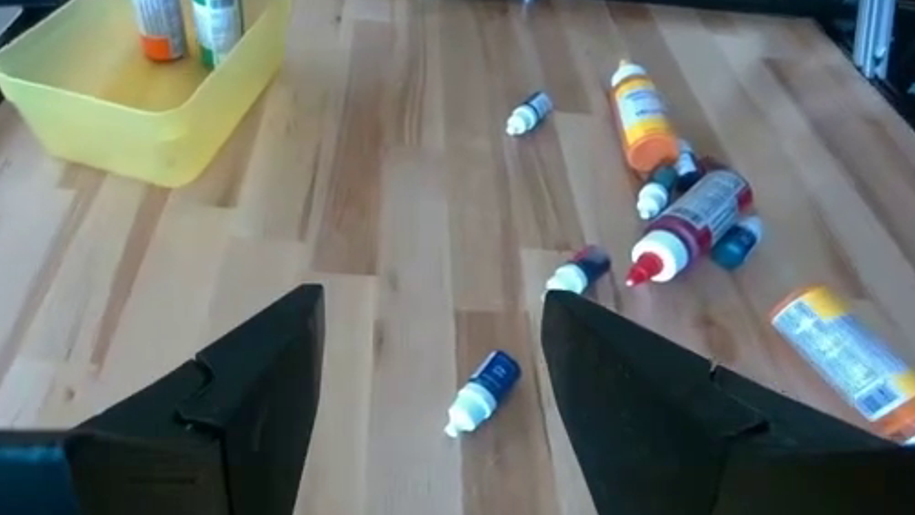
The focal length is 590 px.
- Given the orange-labelled bottle at (649, 136) and the red nozzle at (649, 265), return the one closer to the camera.
- The red nozzle.
- What does the orange-labelled bottle at (649, 136) measure across?
- 3.4 cm.
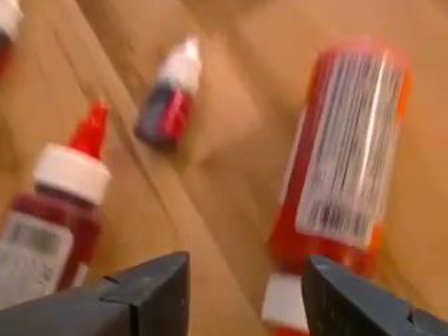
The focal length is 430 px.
- Given the tiny vial at (166, 111) and the red bottle at (40, 260), return the one closer to the camera.
- The red bottle.
- What does the tiny vial at (166, 111) measure across?
- 1.6 cm.
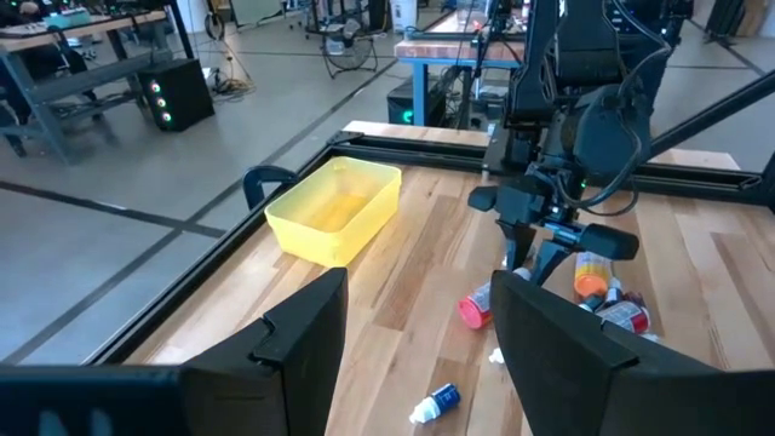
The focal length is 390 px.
- What does the yellow tray measure across?
- 20.8 cm.
